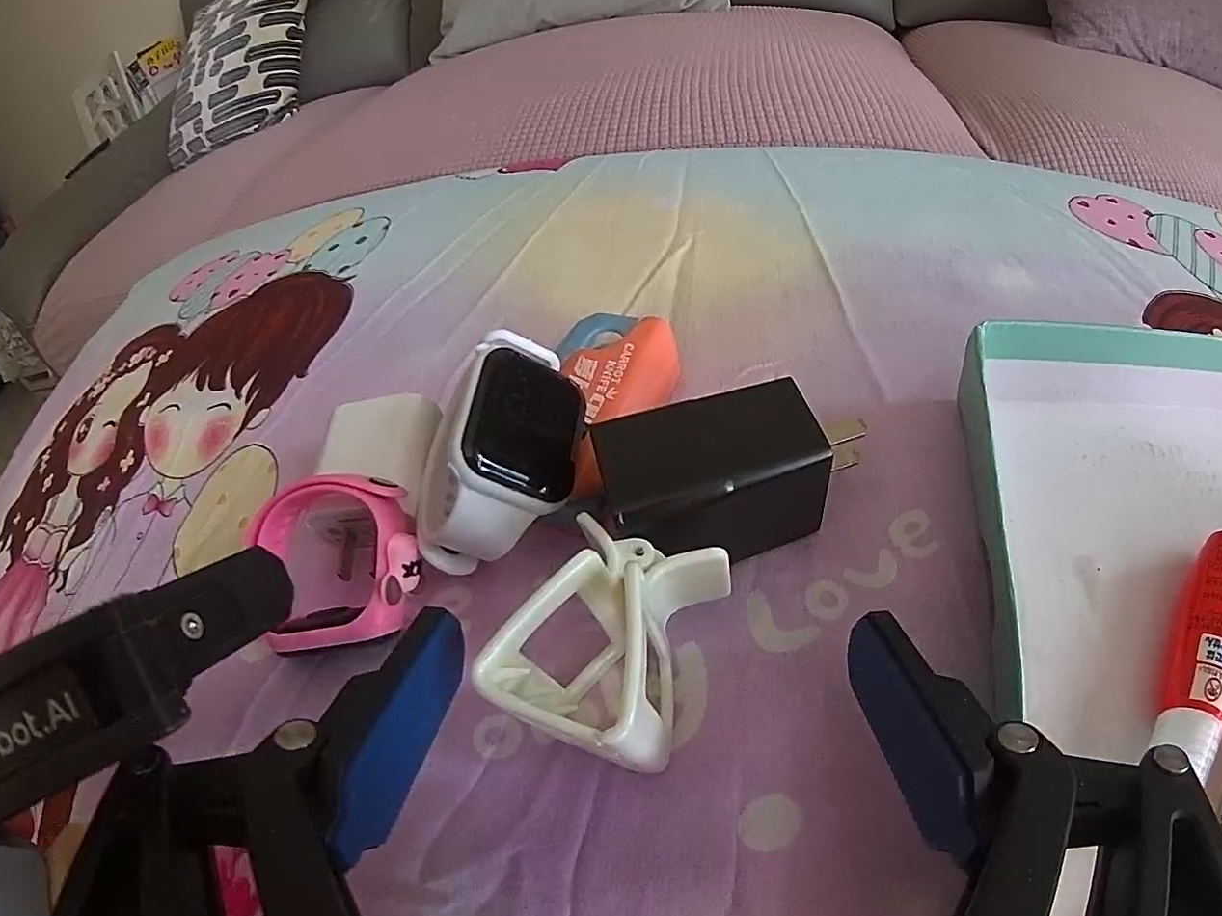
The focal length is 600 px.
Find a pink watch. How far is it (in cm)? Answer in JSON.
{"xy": [352, 624], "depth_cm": 14.1}
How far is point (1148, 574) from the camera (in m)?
0.117
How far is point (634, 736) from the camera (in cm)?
9.1
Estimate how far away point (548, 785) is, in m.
0.124
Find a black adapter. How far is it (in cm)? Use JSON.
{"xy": [733, 471], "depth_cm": 12.6}
